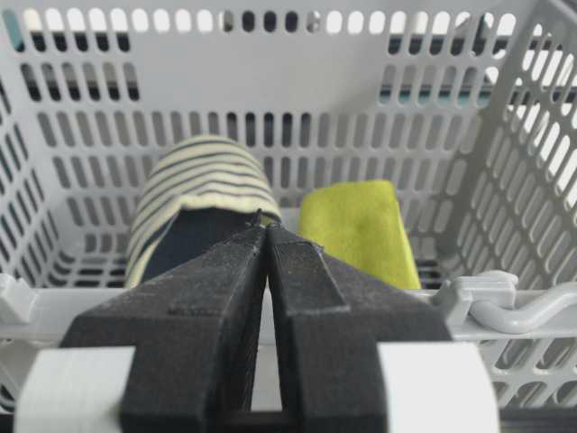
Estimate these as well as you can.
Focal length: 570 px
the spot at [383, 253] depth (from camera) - 39.8 cm
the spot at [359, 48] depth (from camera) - 38.7 cm
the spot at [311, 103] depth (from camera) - 41.5 cm
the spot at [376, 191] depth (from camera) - 44.2 cm
